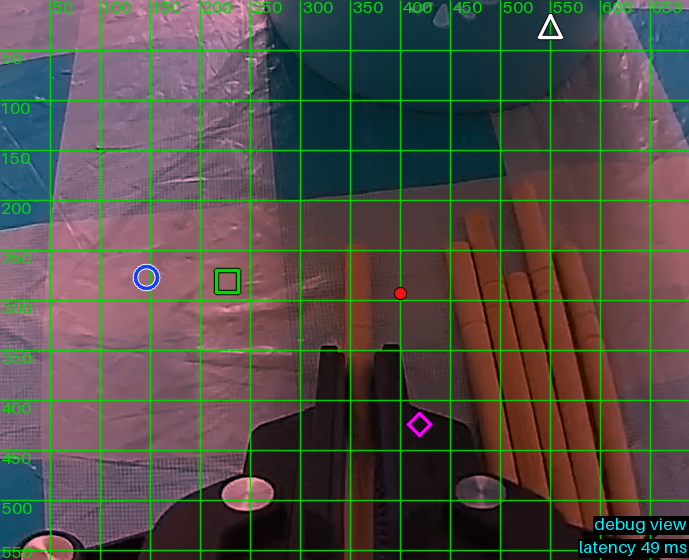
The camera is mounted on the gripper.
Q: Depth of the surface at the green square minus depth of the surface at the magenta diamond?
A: 4.4 cm
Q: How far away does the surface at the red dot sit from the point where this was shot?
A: 14.1 cm
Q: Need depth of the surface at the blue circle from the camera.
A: 14.1 cm
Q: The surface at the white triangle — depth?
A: 12.9 cm
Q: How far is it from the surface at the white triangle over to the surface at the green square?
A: 9.2 cm
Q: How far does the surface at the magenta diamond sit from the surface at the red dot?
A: 4.8 cm
